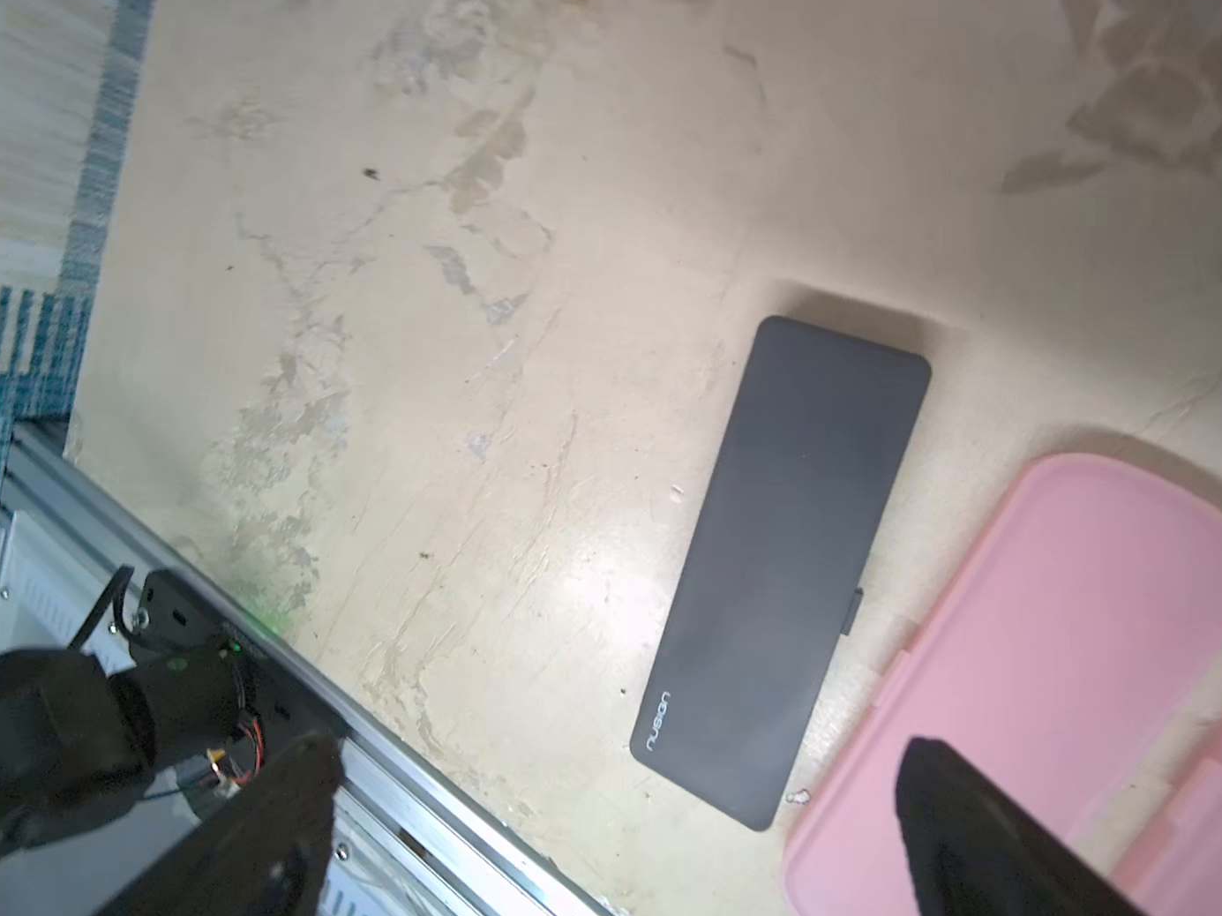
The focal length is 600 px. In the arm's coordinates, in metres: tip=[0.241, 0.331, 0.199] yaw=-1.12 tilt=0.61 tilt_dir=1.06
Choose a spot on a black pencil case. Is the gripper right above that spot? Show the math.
Black pencil case: at (784, 556)
Going straight down, the gripper lands at: (772, 579)
Gap right in the image ≈ 0.005 m
Gap up in the image ≈ 0.010 m
Image right, in the arm's axes = (cos(yaw), sin(yaw)) = (cos(-1.12), sin(-1.12)) = (0.436, -0.900)
Image up, in the arm's axes = (-sin(yaw), cos(yaw)) = (0.900, 0.436)
Move = gap right * image right + gap up * image up = 0.005 * (0.436, -0.900) + 0.010 * (0.900, 0.436) = (0.011, 0.000) m
Target = tip + move = (0.241, 0.331) + (0.011, 0.000) = (0.252, 0.331) m
Length of the move = sqrt(0.011^2 + 0.000^2) = 0.011 m
Lined up (within 0.02 m)? 0.011 < 0.02, so yes
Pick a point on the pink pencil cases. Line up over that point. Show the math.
Pink pencil cases: at (1045, 649)
Going straight down, the gripper lands at: (772, 579)
Gap right in the image ≈ 0.102 m
Gap up in the image ≈ -0.022 m
Image right, in the arm's axes = (cos(yaw), sin(yaw)) = (cos(-1.12), sin(-1.12)) = (0.436, -0.900)
Image up, in the arm's axes = (-sin(yaw), cos(yaw)) = (0.900, 0.436)
Move = gap right * image right + gap up * image up = 0.102 * (0.436, -0.900) + (-0.022) * (0.900, 0.436) = (0.025, -0.101) m
Target = tip + move = (0.241, 0.331) + (0.025, -0.101) = (0.266, 0.230) m
Length of the move = sqrt(0.025^2 + (-0.101)^2) = 0.104 m
Lined up before moving (within 0.02 m)? 0.104 >= 0.02, so no
